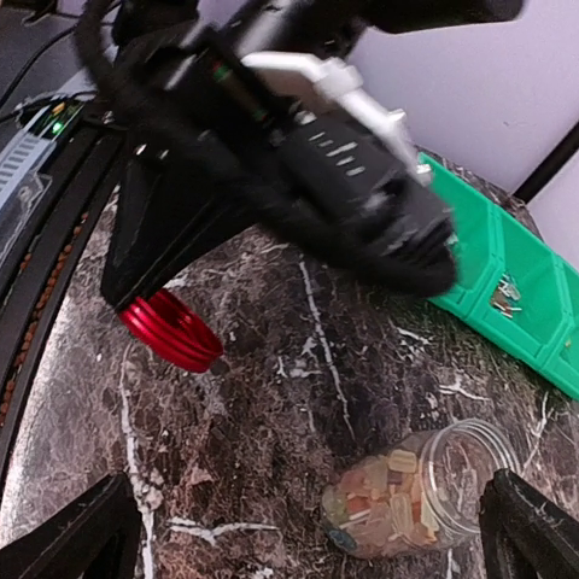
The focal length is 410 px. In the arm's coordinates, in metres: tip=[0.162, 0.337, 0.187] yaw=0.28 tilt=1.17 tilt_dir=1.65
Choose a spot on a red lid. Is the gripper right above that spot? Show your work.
Red lid: at (159, 322)
Where the gripper would land: (188, 536)
Offset right in the picture ≈ -0.044 m
Offset up in the picture ≈ 0.073 m
Picture right, in the arm's axes = (cos(yaw), sin(yaw)) = (cos(0.28), sin(0.28)) = (0.961, 0.276)
Picture up, in the arm's axes = (-sin(yaw), cos(yaw)) = (-0.276, 0.961)
Move = offset right · picture right + offset up · picture up = -0.044 · (0.961, 0.276) + 0.073 · (-0.276, 0.961) = (-0.062, 0.058) m
New position = tip + move = (0.162, 0.337) + (-0.062, 0.058) = (0.100, 0.395) m
Length of the move = √((-0.062)² + 0.058²) = 0.085 m
Lined up (within 0.02 m)? 0.085 ≥ 0.02, so no
